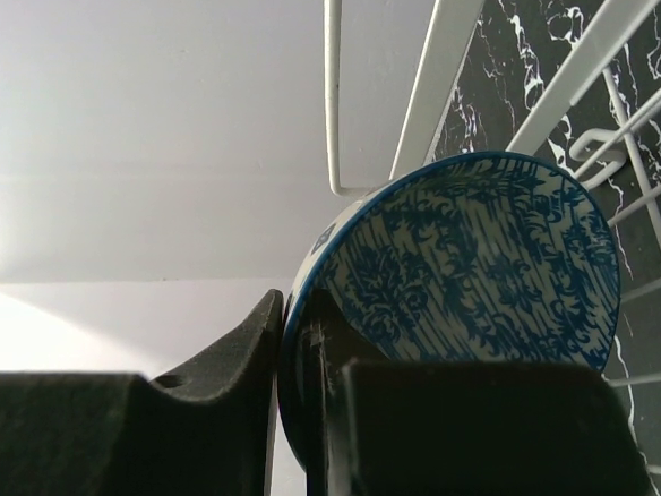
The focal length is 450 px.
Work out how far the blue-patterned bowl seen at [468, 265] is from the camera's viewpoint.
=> The depth is 17.6 centimeters.
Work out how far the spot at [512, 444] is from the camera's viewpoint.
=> The depth is 3.1 centimeters.
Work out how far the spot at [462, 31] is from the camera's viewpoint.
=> The depth is 13.4 centimeters.
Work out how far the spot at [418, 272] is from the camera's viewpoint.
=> The depth is 17.4 centimeters.
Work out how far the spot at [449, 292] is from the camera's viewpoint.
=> The depth is 17.7 centimeters.
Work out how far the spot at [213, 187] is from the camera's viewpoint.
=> The depth is 68.4 centimeters.
